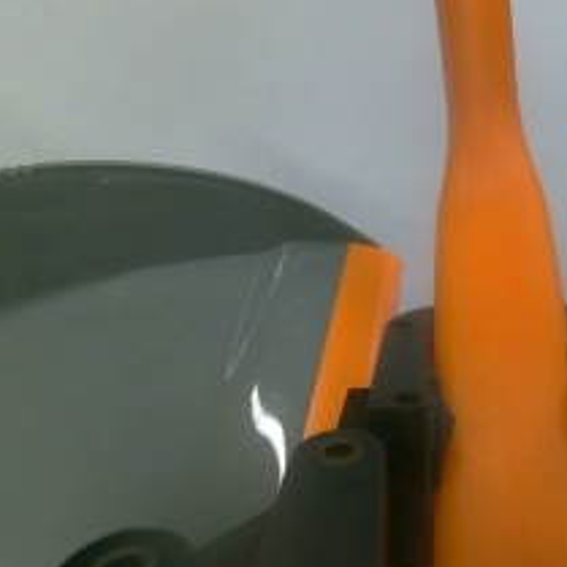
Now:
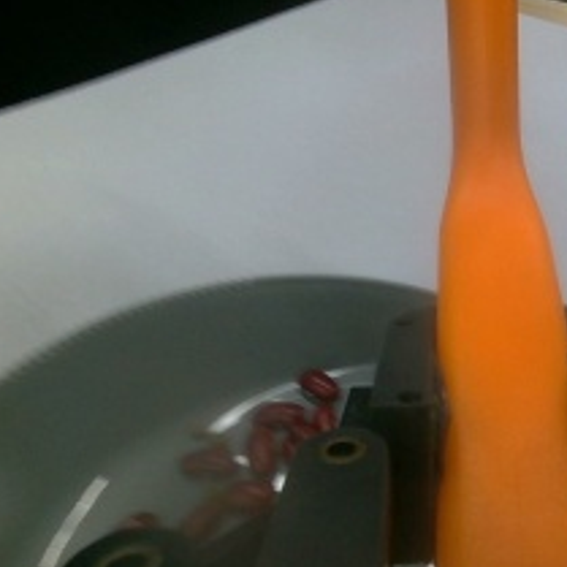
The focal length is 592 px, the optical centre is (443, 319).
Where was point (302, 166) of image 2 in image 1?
[149, 39]
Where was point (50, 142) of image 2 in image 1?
out of view
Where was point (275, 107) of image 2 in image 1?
out of view
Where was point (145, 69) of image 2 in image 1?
out of view
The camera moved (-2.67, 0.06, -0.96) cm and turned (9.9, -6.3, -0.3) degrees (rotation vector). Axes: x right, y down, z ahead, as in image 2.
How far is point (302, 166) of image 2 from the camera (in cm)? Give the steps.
Same point in image 1: (149, 39)
Lens distortion: small
Without the rotation = (149, 39) rotated by (-9.9, 6.3, 0.3) degrees = (242, 164)
Parallax in x = 242 - 302 = -60 px
Pixels from centre = 242 - 443 = -201 px
Depth = (focal length × move right - pixels from centre × move ahead) / parallax = (592 × (-2.67) - (-201) × (-0.96)) / (-60) = (-1580.64 - 192.96) / (-60) = -1773.6 / (-60) = 29.6 cm
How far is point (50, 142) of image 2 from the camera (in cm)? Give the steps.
Same point in image 1: out of view, so can't triangulate
Depth ≈ 31.4 cm
